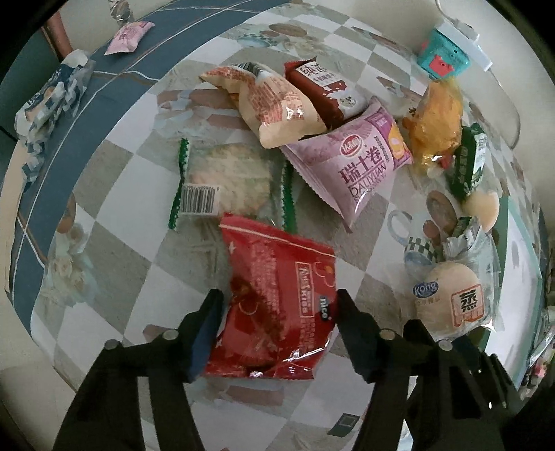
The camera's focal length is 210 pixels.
What's the range from the camera to the red snack packet at (277, 305)?
=> Roughly 0.095 metres from the viewpoint.
The purple packet at (353, 162) is further than the surface at (304, 341) by how much?
=> About 0.030 metres further away.
Between the surface at (303, 337) and the surface at (140, 229), which is further from where the shot was taken?
=> Farther: the surface at (140, 229)
How far is it from the red snack packet at (277, 305) over to the purple packet at (353, 162)?
=> 0.098 metres or so.
Report the depth value at the surface at (127, 304).
=> Approximately 0.127 metres.
How far is the surface at (438, 314) from where the picture was taken?
=> Around 0.119 metres.
